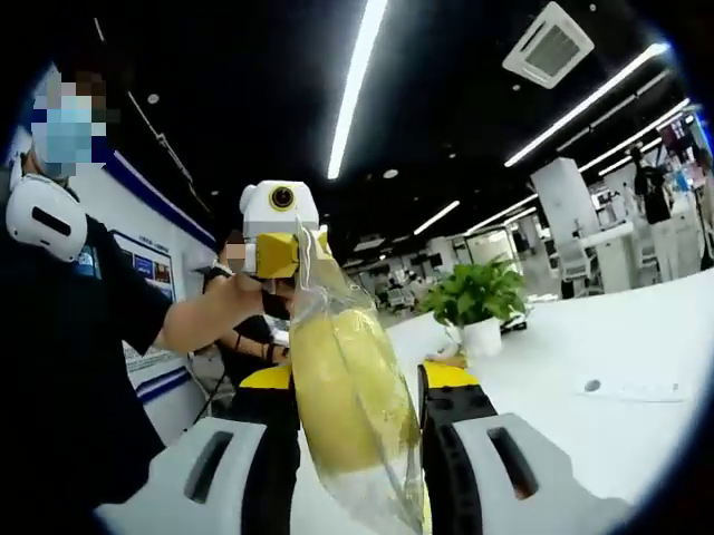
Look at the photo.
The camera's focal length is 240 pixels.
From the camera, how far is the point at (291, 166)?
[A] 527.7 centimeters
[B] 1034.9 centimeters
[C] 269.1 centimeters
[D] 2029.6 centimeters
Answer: [C]
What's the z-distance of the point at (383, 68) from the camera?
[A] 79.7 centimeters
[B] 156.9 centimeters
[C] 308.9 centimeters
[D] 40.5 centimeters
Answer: [B]
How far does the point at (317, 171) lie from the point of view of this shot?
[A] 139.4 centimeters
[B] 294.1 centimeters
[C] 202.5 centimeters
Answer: [B]
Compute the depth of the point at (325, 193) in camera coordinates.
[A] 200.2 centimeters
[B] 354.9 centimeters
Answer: [B]
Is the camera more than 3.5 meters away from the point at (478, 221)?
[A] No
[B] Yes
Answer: [B]
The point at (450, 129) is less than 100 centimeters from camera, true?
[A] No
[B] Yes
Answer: [A]
